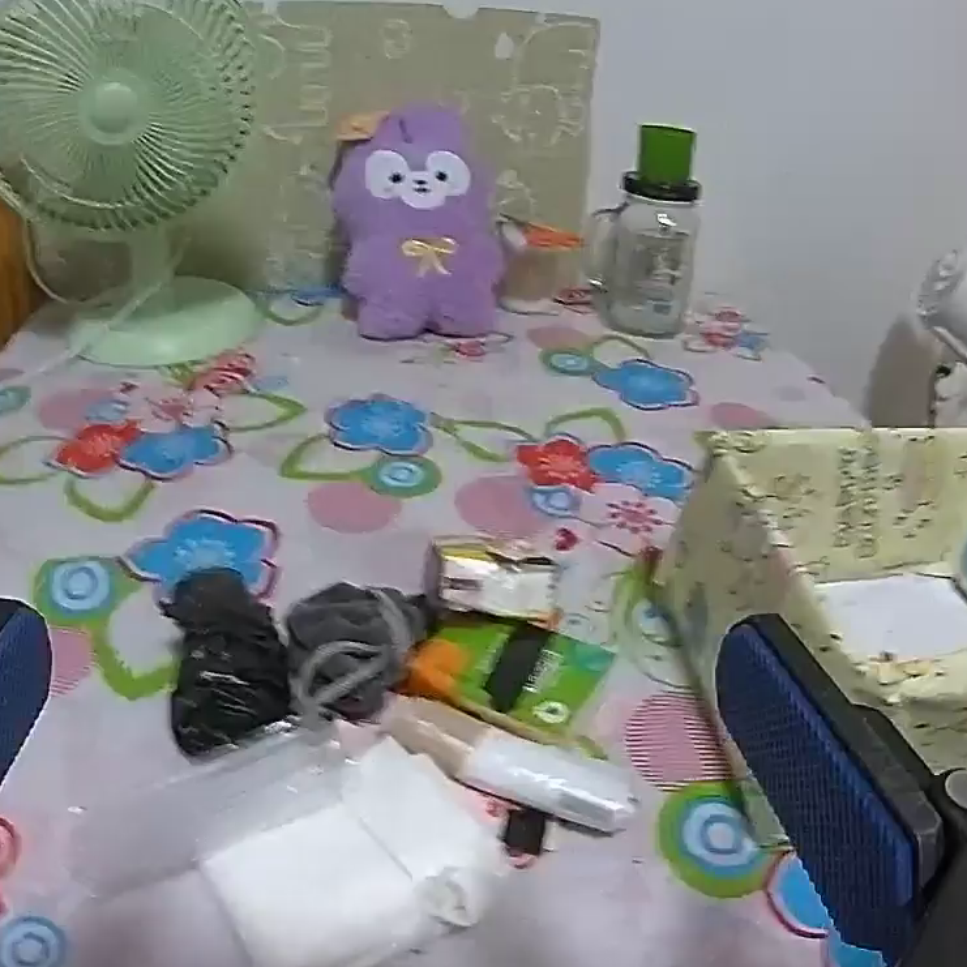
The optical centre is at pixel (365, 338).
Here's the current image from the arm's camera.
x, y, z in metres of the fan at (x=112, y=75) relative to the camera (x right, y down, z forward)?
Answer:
(-0.179, -0.203, 0.492)
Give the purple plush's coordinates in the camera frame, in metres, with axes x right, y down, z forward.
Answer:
(0.027, -0.157, 0.672)
